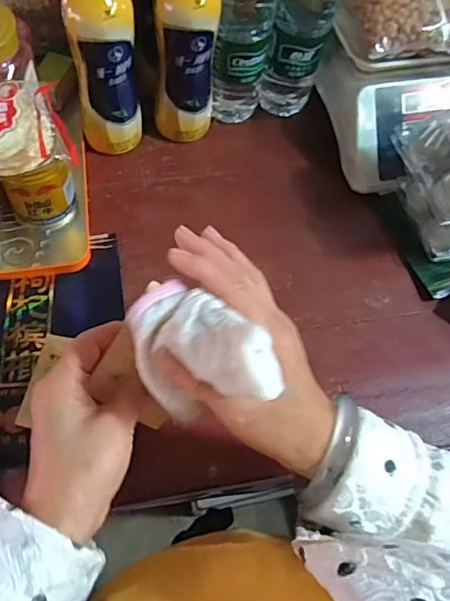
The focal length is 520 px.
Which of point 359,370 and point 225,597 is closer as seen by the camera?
point 225,597

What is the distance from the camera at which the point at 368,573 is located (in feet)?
0.700

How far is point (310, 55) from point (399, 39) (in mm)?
85

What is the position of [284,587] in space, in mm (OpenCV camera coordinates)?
(25, 124, 242)

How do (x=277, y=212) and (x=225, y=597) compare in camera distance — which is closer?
(x=225, y=597)

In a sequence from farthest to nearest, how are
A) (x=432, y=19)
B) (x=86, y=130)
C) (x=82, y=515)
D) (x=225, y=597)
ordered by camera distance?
1. (x=86, y=130)
2. (x=432, y=19)
3. (x=82, y=515)
4. (x=225, y=597)

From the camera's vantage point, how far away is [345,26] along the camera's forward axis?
49.3 centimetres

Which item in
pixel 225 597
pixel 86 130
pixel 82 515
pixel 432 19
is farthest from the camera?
pixel 86 130

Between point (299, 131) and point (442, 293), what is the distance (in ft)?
0.741

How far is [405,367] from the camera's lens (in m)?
0.472

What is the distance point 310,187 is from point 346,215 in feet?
0.156

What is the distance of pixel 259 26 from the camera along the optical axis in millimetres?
484

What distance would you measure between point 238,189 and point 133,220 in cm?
11.7

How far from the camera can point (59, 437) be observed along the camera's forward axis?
0.940ft

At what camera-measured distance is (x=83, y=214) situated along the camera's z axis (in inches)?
19.92

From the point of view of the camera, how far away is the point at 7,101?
0.394 metres

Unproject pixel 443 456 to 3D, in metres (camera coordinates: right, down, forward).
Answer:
(0.124, 0.087, 0.313)

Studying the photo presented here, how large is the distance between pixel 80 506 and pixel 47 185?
0.276 meters

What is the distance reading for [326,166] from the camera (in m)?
0.546

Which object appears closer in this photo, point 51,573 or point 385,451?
point 51,573

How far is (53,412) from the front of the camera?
0.958 ft

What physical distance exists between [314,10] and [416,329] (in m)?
0.323

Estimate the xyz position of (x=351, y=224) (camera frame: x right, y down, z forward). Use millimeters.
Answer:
(127, -78, 524)
